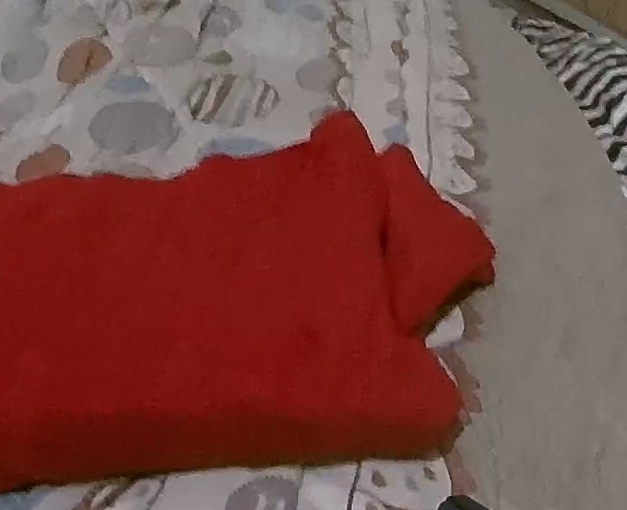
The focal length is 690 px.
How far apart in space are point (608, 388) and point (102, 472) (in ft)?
0.71

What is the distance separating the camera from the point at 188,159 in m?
0.53

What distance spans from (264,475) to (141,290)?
0.14 metres

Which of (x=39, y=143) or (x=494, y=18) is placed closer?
(x=39, y=143)

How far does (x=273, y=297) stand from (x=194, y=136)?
27.4cm

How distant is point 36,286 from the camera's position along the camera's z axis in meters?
0.35

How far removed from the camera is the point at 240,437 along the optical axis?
0.796ft

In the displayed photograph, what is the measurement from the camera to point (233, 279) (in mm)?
339

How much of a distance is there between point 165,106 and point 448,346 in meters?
0.38

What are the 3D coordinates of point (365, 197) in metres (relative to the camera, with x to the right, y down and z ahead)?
(0.028, -0.031, 0.369)

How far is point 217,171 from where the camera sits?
0.44m

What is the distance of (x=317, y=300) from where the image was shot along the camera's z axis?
1.009 feet

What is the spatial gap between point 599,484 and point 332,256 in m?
0.16

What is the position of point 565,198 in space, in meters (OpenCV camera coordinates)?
(0.173, -0.041, 0.451)

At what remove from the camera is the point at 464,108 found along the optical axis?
1.801 feet

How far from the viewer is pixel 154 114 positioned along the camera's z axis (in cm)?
57.1

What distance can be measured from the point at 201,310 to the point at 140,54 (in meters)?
0.41

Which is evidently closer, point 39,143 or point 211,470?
point 211,470

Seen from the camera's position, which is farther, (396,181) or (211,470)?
(396,181)

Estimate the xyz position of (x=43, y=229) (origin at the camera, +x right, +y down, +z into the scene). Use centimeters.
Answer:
(-16.7, -1.9, 40.8)

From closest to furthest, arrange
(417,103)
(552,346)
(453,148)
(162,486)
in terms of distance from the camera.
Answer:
(162,486) < (552,346) < (453,148) < (417,103)

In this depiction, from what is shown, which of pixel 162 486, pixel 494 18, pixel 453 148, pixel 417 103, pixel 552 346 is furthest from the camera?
pixel 494 18

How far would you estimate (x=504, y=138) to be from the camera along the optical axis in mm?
512
